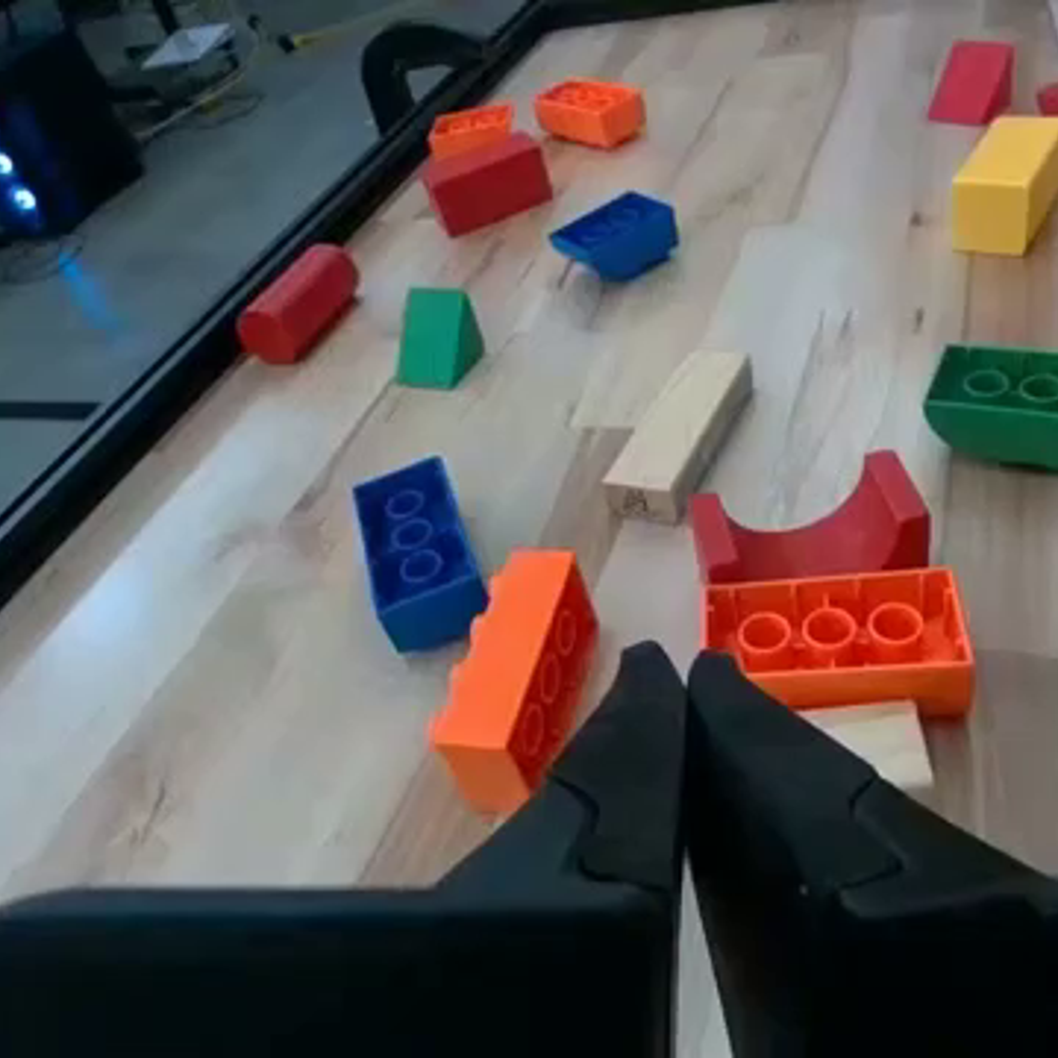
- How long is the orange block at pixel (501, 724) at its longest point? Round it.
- I'd guess 7 cm.
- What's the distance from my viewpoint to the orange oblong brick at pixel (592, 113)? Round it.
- It's about 52 cm away.
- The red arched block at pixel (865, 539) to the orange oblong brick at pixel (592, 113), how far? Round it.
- roughly 36 cm
